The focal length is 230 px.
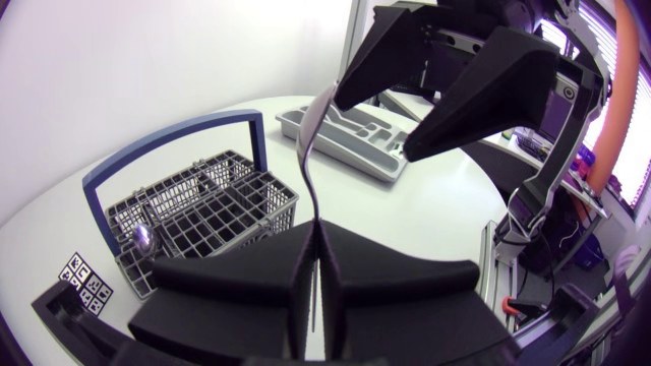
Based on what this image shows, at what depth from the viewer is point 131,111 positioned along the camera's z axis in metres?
0.495

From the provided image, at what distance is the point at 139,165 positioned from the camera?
44.9 centimetres

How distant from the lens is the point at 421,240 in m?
0.388

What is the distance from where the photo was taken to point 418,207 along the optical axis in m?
0.464

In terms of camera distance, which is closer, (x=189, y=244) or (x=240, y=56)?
(x=189, y=244)

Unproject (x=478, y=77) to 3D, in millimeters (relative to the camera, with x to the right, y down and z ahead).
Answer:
(60, -33, 65)

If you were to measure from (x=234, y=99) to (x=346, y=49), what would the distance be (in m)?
0.520

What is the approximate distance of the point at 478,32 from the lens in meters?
0.087

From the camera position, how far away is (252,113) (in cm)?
24.3

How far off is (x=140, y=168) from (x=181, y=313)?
1.871 feet

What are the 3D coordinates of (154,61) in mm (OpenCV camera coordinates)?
(-462, -299, 490)

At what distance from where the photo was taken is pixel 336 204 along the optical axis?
0.443 metres

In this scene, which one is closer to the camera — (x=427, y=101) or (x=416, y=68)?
(x=416, y=68)

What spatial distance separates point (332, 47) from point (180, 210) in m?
1.215

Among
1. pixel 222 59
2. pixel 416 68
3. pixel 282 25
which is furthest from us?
pixel 282 25

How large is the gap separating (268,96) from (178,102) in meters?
0.419

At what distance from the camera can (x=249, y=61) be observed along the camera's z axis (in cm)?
79.2

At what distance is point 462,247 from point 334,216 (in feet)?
0.900

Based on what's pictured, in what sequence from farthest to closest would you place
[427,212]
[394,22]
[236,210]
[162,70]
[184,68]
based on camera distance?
[184,68] → [162,70] → [427,212] → [236,210] → [394,22]

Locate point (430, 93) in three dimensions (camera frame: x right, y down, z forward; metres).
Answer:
(0.771, -0.490, 1.357)

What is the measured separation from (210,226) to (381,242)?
28.7 centimetres

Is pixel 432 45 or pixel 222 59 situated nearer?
pixel 432 45

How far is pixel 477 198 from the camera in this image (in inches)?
20.43
